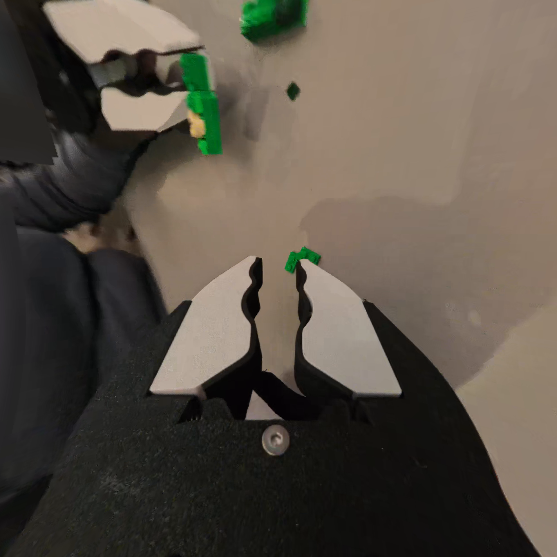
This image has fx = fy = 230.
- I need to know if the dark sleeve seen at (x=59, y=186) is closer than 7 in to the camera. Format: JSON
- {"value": false}
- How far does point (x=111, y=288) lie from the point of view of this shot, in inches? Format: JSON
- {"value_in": 13}
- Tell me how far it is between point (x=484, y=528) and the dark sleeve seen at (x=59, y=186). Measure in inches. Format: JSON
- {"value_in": 20}
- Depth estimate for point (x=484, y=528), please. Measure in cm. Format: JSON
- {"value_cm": 4}
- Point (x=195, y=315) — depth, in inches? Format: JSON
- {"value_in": 3}
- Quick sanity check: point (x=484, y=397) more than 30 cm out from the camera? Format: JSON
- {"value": false}
